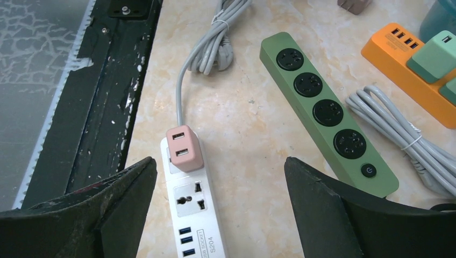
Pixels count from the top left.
The way the plug at (184, 149) must go, vertically in the frame, to land at the strip at (193, 215) is down.
Horizontally, the gripper falls on this side of the plug at (184, 149) in the photo: right
From the jaws, the strip at (193, 215) is off to the left as seen in the photo.
